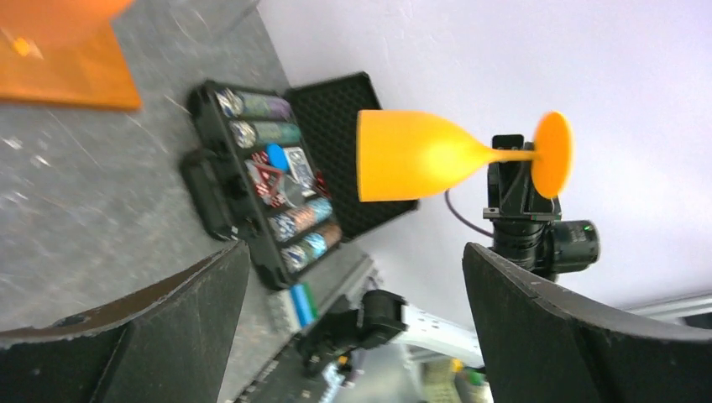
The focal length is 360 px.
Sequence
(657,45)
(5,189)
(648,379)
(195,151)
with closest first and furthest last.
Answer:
(648,379) < (5,189) < (195,151) < (657,45)

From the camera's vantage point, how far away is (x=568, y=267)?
446 mm

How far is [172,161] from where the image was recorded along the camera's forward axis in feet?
1.607

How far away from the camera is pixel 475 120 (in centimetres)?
80.3

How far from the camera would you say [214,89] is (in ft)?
1.745

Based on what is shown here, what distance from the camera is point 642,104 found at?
69.5 centimetres

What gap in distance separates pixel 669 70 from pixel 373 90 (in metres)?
0.567

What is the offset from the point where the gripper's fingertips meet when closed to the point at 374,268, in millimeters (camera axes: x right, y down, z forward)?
(34, 153, 802)

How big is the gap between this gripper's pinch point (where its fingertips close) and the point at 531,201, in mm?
290

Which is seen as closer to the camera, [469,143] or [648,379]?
[648,379]

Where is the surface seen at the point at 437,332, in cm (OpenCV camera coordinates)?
(13.1, 22.2, 62.2)

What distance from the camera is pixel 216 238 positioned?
0.505m

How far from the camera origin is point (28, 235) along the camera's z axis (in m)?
0.322

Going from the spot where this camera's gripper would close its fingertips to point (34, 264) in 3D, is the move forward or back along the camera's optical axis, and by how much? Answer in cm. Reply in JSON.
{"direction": "forward", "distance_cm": 16.9}

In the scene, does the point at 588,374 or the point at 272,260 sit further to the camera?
the point at 272,260

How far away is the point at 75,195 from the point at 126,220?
0.179 feet

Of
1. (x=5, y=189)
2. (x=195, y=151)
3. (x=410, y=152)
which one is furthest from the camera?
(x=195, y=151)

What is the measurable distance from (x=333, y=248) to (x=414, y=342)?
21.9 centimetres

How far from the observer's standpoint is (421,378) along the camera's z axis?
979 millimetres

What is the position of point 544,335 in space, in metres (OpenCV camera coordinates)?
(0.042, 0.030, 0.082)

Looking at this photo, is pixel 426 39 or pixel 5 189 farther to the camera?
pixel 426 39

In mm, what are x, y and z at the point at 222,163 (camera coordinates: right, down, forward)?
(-203, -57, 528)

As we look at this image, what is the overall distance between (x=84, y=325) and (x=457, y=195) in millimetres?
838

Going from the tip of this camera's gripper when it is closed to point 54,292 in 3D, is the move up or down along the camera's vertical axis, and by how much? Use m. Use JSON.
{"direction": "down", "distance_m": 0.063}

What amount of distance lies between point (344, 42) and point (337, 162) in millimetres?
312

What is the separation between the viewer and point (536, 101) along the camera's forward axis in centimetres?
75.5

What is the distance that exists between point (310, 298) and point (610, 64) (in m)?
0.721
